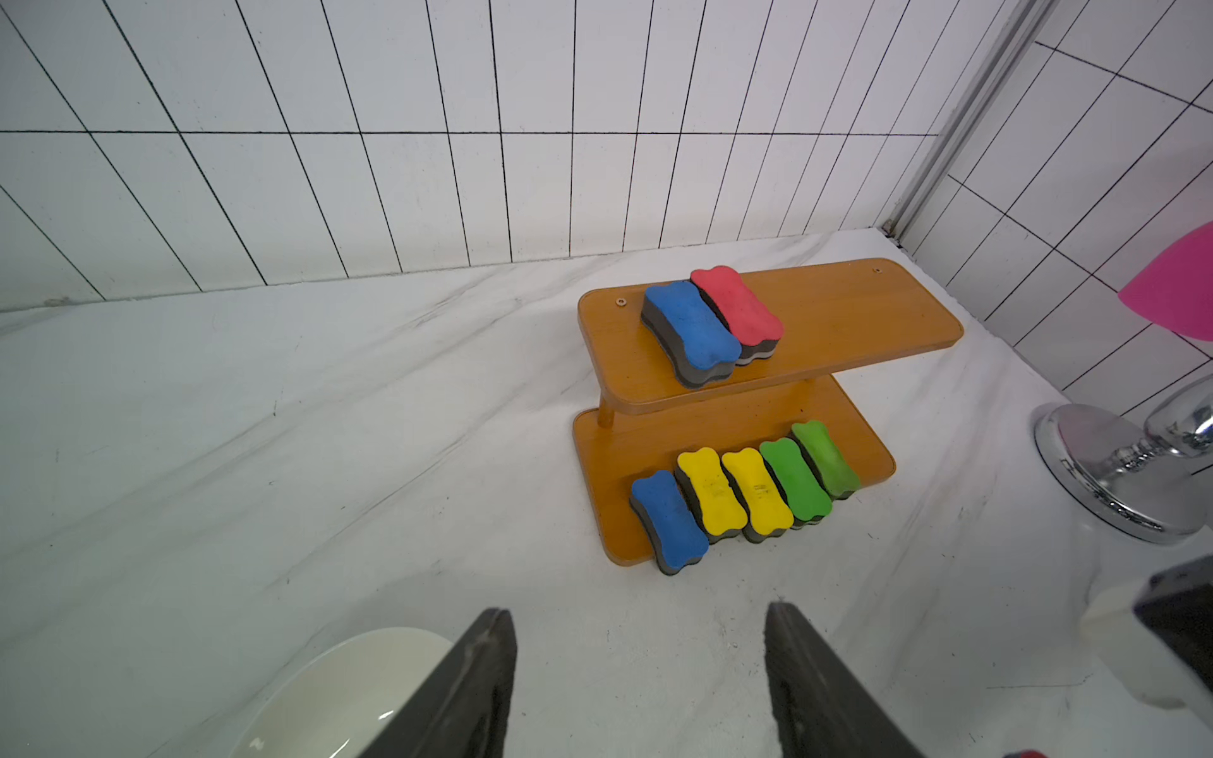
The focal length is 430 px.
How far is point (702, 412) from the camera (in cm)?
41.5
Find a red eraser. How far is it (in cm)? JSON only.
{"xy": [752, 322], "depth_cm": 26.9}
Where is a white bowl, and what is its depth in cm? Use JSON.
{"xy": [335, 706], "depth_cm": 22.8}
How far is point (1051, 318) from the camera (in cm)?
59.6
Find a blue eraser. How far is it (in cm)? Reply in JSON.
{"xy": [676, 535], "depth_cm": 31.3}
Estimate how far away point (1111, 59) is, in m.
0.50
